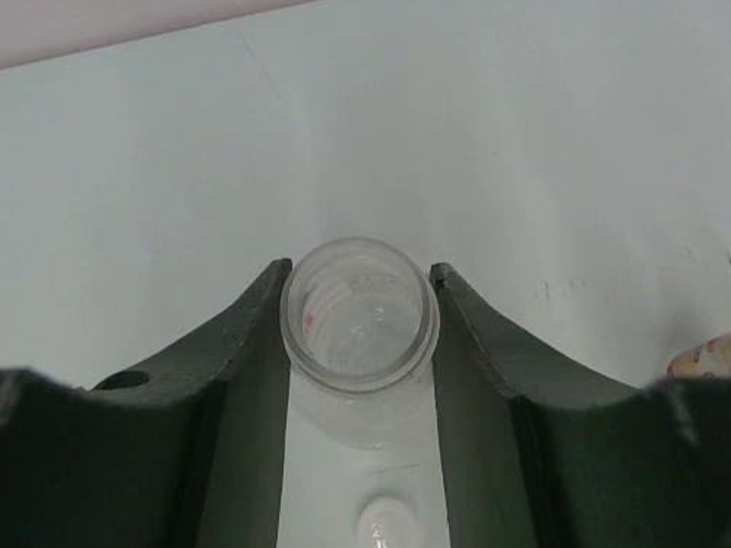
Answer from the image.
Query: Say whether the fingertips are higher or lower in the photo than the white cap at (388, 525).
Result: higher
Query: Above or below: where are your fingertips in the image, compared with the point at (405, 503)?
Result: above
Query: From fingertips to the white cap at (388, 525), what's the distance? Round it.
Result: 20 cm
